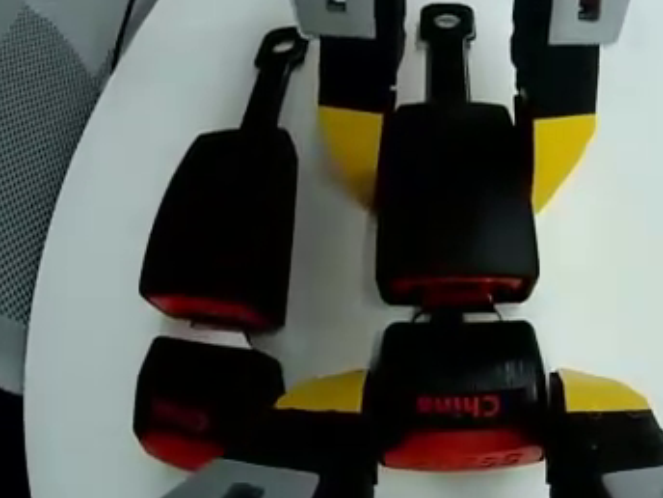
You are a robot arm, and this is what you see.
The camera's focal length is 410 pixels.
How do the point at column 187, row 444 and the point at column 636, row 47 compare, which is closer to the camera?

The point at column 187, row 444 is nearer.

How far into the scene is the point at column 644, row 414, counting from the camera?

It's 6.7 centimeters away.

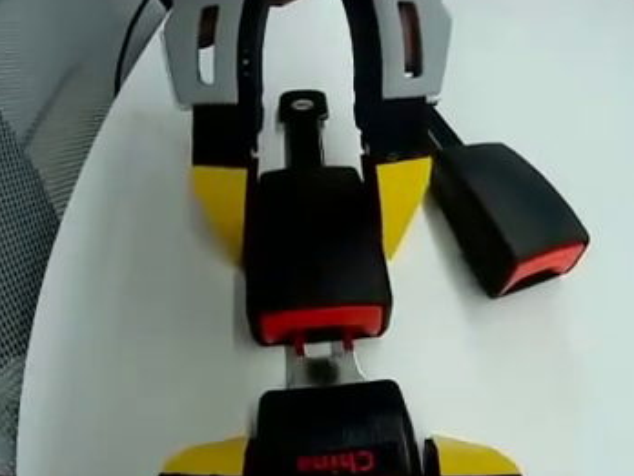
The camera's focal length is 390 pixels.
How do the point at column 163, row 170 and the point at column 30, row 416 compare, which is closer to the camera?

The point at column 30, row 416 is nearer.

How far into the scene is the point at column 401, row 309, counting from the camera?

It's 15.3 centimeters away.

